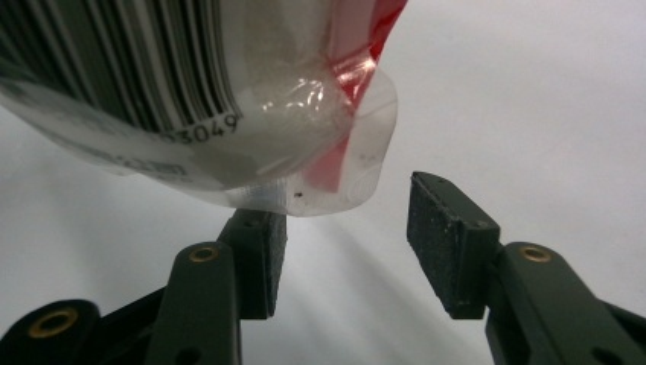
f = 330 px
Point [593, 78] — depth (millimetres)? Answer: About 186 mm
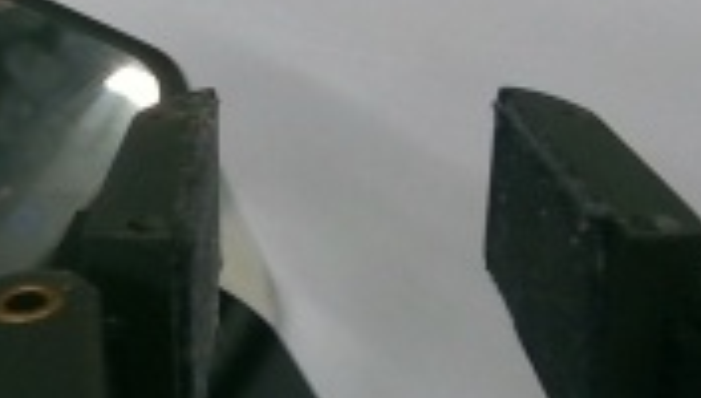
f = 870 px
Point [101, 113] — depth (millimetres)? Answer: About 144 mm
